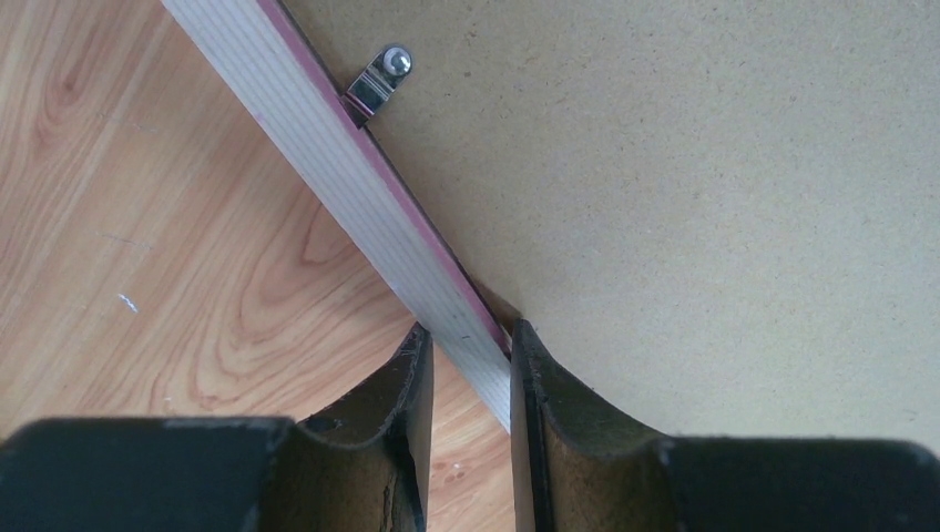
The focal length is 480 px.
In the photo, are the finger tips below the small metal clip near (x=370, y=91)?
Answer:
Yes.
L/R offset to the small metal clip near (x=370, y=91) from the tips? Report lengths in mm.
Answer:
Estimate: 25 mm to the left.
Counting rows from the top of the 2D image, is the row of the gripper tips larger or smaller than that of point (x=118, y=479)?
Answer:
The row number is smaller for the gripper tips.
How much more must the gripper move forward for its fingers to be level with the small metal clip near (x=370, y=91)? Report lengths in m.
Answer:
Roughly 0.025 m ahead of the tips.
